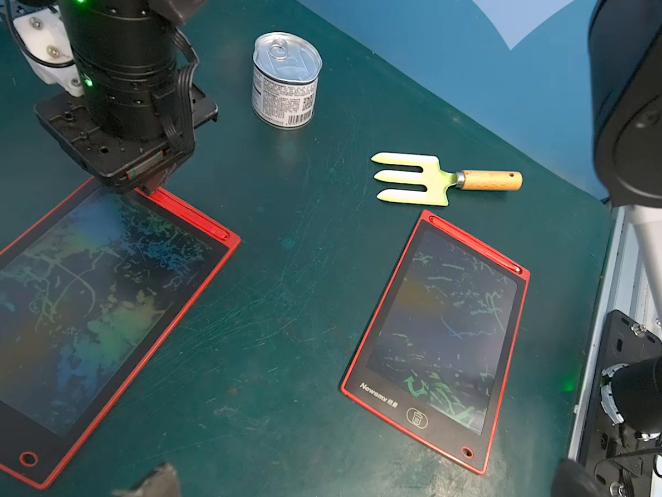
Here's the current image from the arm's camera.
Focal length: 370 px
From the image, the width of the can is estimated at three inches.
distance from the garden fork at [416, 179] to the writing tablet at [58, 316] is roughly fourteen inches
As for the can and the garden fork, the farther away is the garden fork.
By my estimate, the writing tablet is eleven inches from the camera.
